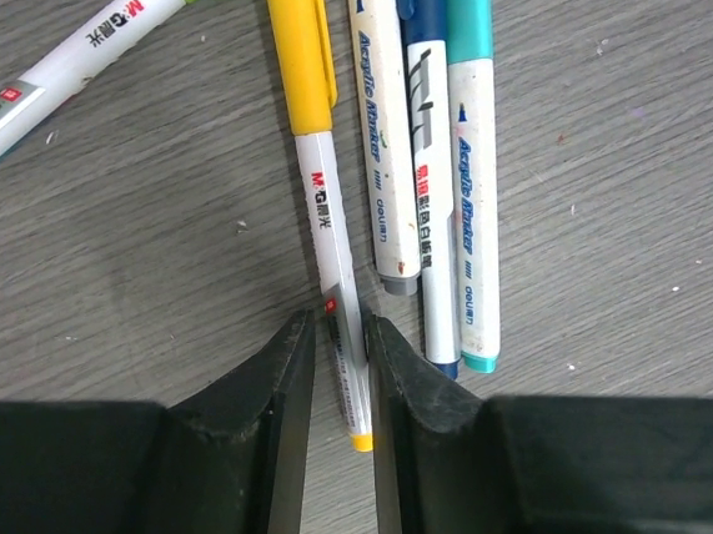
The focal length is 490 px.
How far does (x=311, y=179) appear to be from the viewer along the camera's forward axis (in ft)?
0.42

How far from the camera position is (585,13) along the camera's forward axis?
140 millimetres

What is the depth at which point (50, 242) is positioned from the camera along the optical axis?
0.13m

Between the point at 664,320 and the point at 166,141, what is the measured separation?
0.17 meters

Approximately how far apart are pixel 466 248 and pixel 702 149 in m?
0.09

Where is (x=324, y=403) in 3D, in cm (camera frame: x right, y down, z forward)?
(-1.1, 4.5, 16.0)

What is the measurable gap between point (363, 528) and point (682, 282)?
14.2 centimetres

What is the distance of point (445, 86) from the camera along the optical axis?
0.13 m

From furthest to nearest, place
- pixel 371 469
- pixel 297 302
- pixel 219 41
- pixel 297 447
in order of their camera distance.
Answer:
pixel 371 469
pixel 297 302
pixel 219 41
pixel 297 447

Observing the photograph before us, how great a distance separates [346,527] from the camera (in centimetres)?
17.4

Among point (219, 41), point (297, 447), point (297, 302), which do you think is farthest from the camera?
point (297, 302)

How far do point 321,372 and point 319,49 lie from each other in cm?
9.5

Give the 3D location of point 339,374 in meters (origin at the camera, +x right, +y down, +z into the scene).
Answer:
(-0.006, 0.034, 0.153)

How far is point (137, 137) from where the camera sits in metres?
0.13

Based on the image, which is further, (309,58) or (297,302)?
(297,302)

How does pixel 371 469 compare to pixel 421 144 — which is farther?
pixel 371 469

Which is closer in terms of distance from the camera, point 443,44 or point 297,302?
point 443,44

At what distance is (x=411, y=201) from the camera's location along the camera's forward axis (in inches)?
5.43

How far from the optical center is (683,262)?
0.17m

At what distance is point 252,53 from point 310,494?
14.2 cm

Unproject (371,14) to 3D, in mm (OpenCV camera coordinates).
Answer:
(4, -64, 123)

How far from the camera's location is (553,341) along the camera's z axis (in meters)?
0.17

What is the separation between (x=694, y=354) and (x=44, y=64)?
0.22 m
